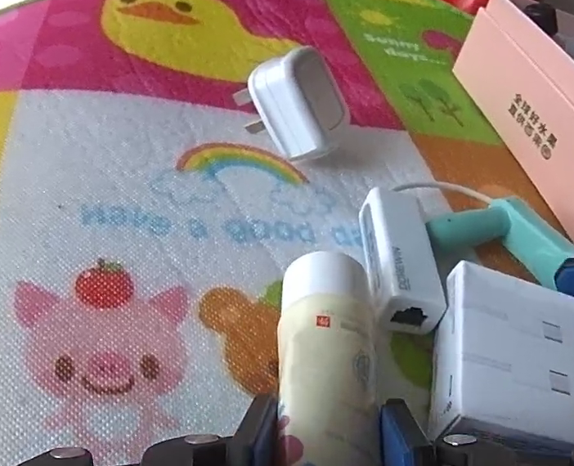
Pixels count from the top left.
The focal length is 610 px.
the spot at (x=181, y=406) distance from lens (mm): 164
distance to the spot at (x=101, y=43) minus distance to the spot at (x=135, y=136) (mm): 53
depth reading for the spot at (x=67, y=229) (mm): 200
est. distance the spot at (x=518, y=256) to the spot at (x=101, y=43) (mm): 230
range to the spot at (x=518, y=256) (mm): 251
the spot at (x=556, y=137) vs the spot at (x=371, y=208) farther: spot at (x=556, y=137)
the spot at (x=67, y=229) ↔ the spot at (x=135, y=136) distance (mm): 62
